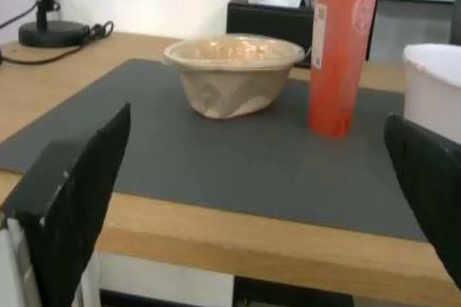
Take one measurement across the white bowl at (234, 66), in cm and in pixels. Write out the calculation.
Real size ≈ 12.5 cm
Edges: (230, 34), (242, 114)
Apparent size = sqrt((242 - 230)^2 + (114 - 34)^2) = 81 px
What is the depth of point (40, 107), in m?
0.451
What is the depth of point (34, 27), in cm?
73.8
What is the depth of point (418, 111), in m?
0.368
